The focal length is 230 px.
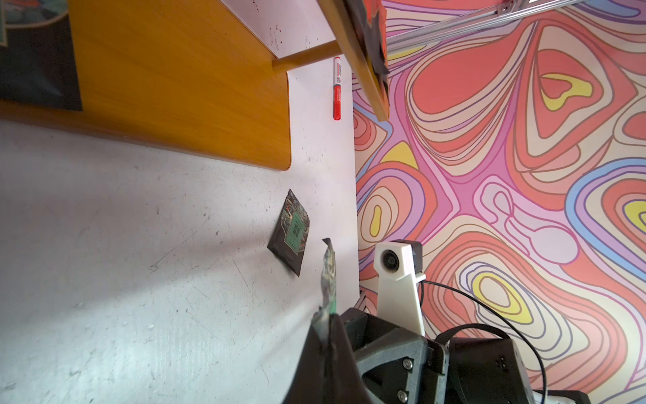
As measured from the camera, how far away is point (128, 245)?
141 millimetres

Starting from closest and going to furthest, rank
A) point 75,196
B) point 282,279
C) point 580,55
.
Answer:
point 75,196, point 282,279, point 580,55

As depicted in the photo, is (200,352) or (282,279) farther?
(282,279)

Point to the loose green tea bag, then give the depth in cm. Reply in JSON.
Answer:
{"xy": [291, 232], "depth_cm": 30.8}

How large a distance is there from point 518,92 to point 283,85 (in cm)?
65.2

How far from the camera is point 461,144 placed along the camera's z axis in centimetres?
63.9

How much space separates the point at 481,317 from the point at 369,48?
0.72 m

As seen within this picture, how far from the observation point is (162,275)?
0.520ft

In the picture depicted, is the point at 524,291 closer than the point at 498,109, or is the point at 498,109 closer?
the point at 524,291

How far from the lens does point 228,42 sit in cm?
21.3

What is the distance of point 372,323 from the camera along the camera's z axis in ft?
0.73

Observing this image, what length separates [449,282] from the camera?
2.081 ft

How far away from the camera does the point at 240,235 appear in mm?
230

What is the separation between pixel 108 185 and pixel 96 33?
0.08 m

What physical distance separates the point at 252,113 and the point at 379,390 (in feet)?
0.88

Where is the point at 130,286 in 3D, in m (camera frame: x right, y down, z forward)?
(-0.121, 0.051, 0.141)

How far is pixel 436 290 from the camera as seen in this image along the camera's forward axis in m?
0.65

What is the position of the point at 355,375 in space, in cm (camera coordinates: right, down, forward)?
(0.9, 4.6, 6.2)
